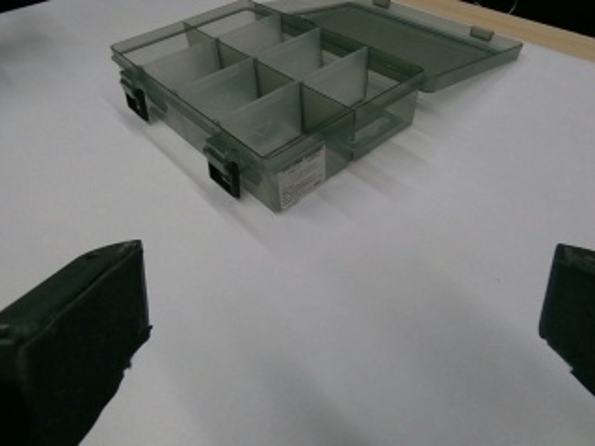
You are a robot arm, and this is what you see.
Which of these is closer to the viewer: pixel column 106, row 69 or pixel column 110, row 173?
pixel column 110, row 173
Taking depth into account, what's the distance between pixel column 270, row 41 and pixel column 556, row 374?
12.0 inches
Depth reading at pixel column 556, row 374?
6.3 inches
Assess if pixel column 261, row 300 is at a larger distance from the camera than pixel column 162, row 409.
yes
